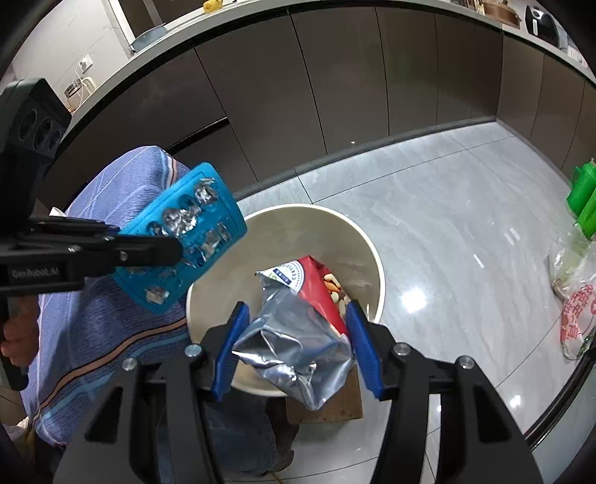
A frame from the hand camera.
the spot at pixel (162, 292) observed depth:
0.14 metres
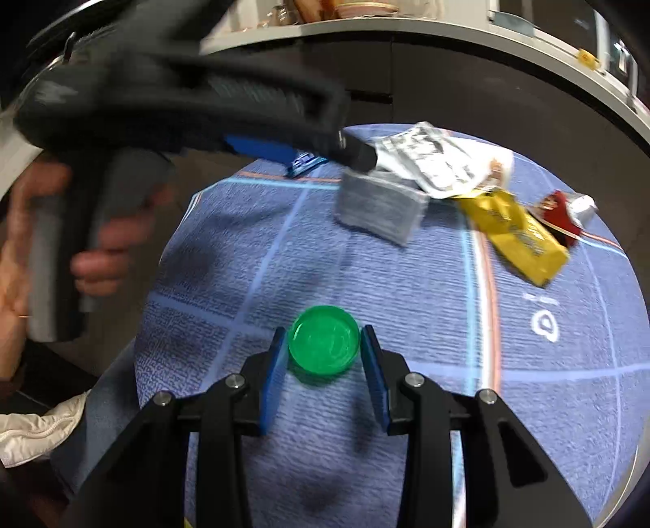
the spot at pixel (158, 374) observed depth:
0.13 metres
